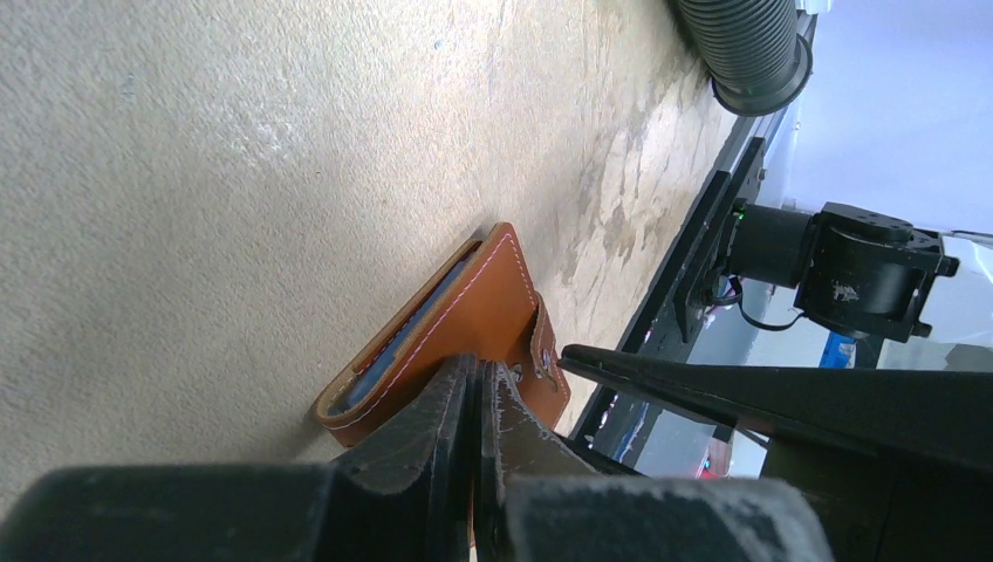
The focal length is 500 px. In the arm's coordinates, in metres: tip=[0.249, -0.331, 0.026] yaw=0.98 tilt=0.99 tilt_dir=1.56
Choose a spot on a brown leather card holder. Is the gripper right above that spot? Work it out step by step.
Brown leather card holder: at (473, 313)
Going straight down, the gripper lands at: (429, 347)
Offset right in the picture ≈ 0.006 m
Offset up in the picture ≈ 0.015 m
Picture right, in the arm's axes = (cos(yaw), sin(yaw)) = (cos(0.98), sin(0.98)) = (0.557, 0.830)
Picture up, in the arm's axes = (-sin(yaw), cos(yaw)) = (-0.830, 0.557)
Move = offset right * picture right + offset up * picture up = 0.006 * (0.557, 0.830) + 0.015 * (-0.830, 0.557) = (-0.009, 0.013) m
Goal = tip + move = (0.249, -0.331) + (-0.009, 0.013) = (0.240, -0.318) m
Length of the move = sqrt((-0.009)^2 + 0.013^2) = 0.016 m
Lined up (within 0.02 m)? 0.016 < 0.02, so yes
